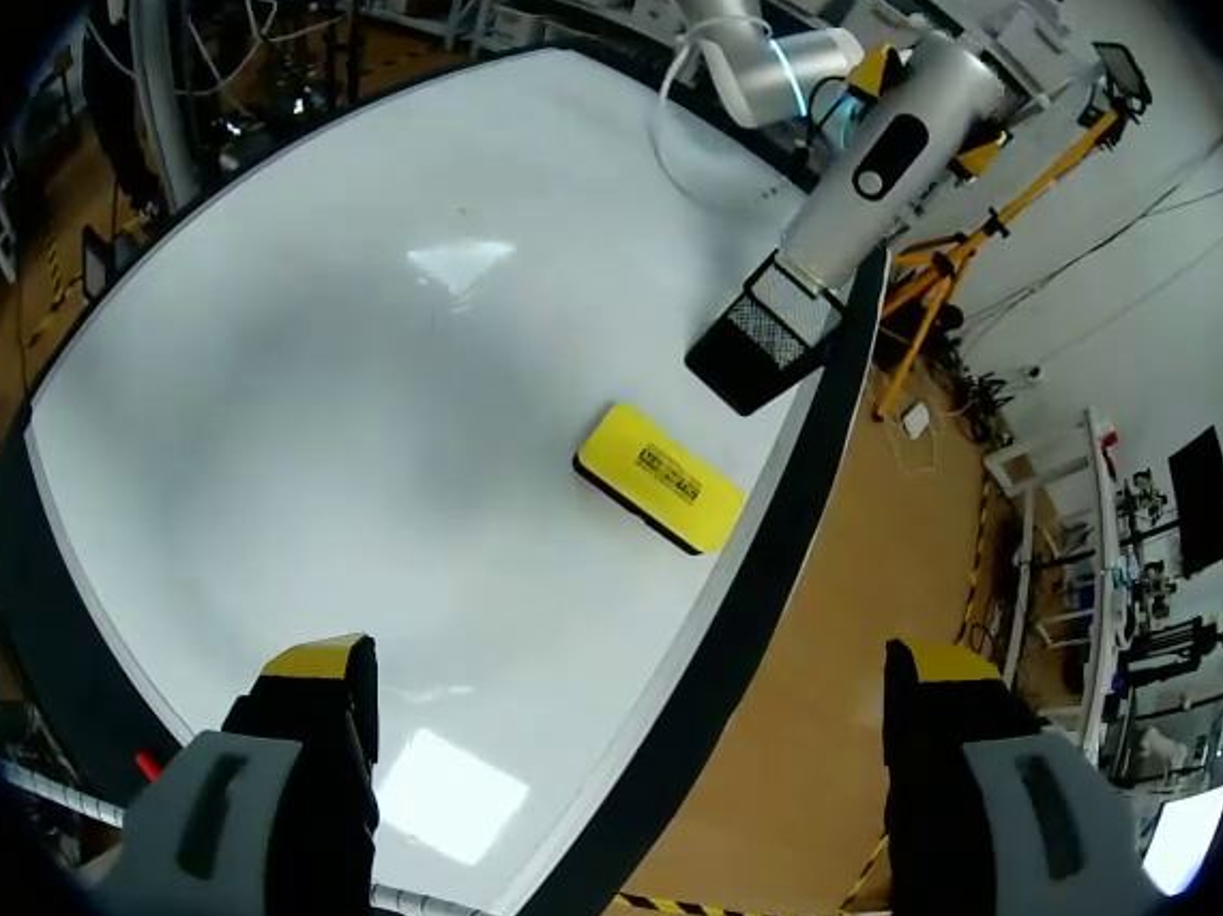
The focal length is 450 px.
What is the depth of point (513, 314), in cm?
31.5
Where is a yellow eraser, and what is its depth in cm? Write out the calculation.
Pixel: (666, 483)
Edges: (595, 432), (730, 533)
Apparent size = √((730 - 595)² + (533 - 432)²) = 169 px
Actual size ≈ 10.9 cm
Distance = focal length · actual size / apparent size = 450 · 10.9 / 169 = 29.0 cm
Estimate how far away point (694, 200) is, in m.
0.444
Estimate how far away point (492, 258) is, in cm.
32.6
